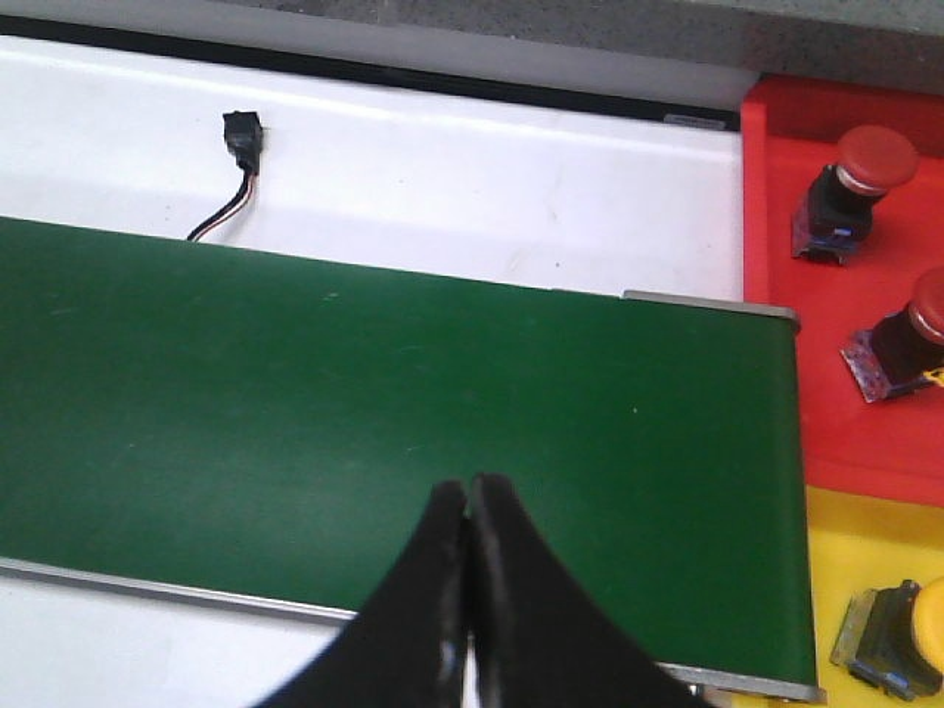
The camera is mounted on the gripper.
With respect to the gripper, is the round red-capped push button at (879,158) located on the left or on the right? right
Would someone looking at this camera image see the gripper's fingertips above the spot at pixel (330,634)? yes
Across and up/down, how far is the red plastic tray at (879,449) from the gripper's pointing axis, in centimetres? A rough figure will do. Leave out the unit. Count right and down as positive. (20, 11)
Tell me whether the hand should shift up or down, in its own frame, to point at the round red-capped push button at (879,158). up
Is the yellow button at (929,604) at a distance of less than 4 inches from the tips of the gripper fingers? no
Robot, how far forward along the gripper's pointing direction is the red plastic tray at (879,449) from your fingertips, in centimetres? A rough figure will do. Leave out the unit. 23
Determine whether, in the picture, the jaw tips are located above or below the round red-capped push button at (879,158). below
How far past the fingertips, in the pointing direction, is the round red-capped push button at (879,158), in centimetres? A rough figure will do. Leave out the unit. 26
